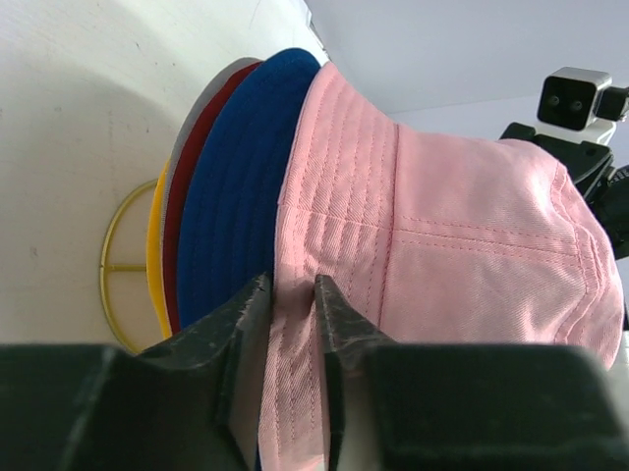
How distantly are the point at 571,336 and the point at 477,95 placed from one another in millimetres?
880

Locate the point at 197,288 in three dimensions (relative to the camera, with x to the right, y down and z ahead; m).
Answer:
(-0.040, 0.018, 0.140)

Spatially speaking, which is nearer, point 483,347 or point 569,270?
point 483,347

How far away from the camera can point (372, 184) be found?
6.13 inches

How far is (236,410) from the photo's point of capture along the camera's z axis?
0.289 feet

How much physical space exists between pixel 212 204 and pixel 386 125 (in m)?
0.09

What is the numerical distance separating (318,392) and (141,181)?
0.21 meters

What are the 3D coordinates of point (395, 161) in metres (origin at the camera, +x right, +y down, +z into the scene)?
(0.038, -0.034, 0.167)

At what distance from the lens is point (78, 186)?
9.15 inches

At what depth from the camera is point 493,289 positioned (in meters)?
0.15

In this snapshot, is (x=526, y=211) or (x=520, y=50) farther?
(x=520, y=50)

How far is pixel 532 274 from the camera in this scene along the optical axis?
14.7cm

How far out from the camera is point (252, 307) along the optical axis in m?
0.11

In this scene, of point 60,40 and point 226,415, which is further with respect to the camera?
point 60,40

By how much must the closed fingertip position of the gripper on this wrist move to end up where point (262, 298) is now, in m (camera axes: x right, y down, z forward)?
(-0.009, 0.003, -0.020)

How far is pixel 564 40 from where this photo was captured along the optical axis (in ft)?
2.23

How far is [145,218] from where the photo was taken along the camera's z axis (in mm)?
281

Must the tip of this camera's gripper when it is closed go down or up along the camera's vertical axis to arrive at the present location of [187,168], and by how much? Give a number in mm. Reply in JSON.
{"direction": "up", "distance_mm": 45}

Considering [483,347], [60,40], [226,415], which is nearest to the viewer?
[483,347]

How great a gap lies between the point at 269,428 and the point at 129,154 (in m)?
0.21

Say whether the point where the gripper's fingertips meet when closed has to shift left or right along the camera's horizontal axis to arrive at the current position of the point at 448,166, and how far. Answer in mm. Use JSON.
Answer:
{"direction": "right", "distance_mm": 67}

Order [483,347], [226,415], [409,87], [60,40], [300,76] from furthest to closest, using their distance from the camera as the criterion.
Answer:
1. [409,87]
2. [60,40]
3. [300,76]
4. [226,415]
5. [483,347]

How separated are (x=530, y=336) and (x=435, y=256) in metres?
0.04

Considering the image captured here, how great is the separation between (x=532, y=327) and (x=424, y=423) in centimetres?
13.8

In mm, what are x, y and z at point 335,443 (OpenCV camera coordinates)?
(5, 37, 69)

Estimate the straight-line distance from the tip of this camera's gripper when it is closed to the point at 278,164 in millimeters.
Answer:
47

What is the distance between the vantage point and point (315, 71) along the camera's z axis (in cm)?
18.3
